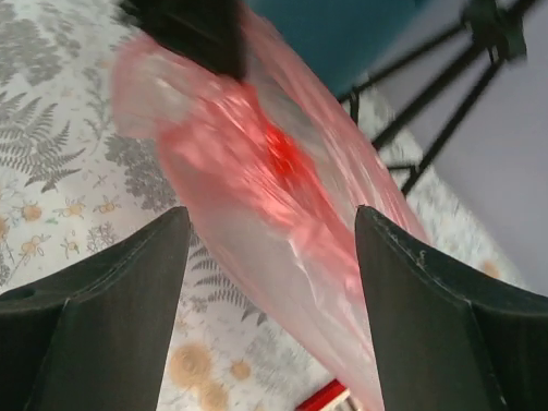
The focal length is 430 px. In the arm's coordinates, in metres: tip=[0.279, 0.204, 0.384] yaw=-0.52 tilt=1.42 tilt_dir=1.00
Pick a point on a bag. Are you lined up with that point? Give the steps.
Bag: pixel (271, 169)
Going straight down, the gripper lands at: (153, 346)
Offset right in the image: about 0.036 m
Offset up in the image: about 0.080 m
Image right, in the arm's axes = (cos(yaw), sin(yaw)) = (cos(-0.52), sin(-0.52)) = (0.868, -0.497)
Image up, in the arm's axes = (-sin(yaw), cos(yaw)) = (0.497, 0.868)
Move = offset right * image right + offset up * image up = 0.036 * (0.868, -0.497) + 0.080 * (0.497, 0.868) = (0.071, 0.052) m
Goal = tip + move = (0.279, 0.204) + (0.071, 0.052) = (0.350, 0.256) m
Length of the move = sqrt(0.071^2 + 0.052^2) = 0.088 m
Lined up (within 0.02 m)? 0.088 >= 0.02, so no
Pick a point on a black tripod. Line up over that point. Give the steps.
Black tripod: pixel (495, 25)
Going straight down, the gripper lands at: (153, 346)
Offset right in the image: about 0.211 m
Offset up in the image: about 0.221 m
Image right, in the arm's axes = (cos(yaw), sin(yaw)) = (cos(-0.52), sin(-0.52)) = (0.868, -0.497)
Image up, in the arm's axes = (-sin(yaw), cos(yaw)) = (0.497, 0.868)
Move = offset right * image right + offset up * image up = 0.211 * (0.868, -0.497) + 0.221 * (0.497, 0.868) = (0.293, 0.087) m
Goal = tip + move = (0.279, 0.204) + (0.293, 0.087) = (0.572, 0.291) m
Length of the move = sqrt(0.293^2 + 0.087^2) = 0.306 m
Lined up before the move (within 0.02 m)? 0.306 >= 0.02, so no
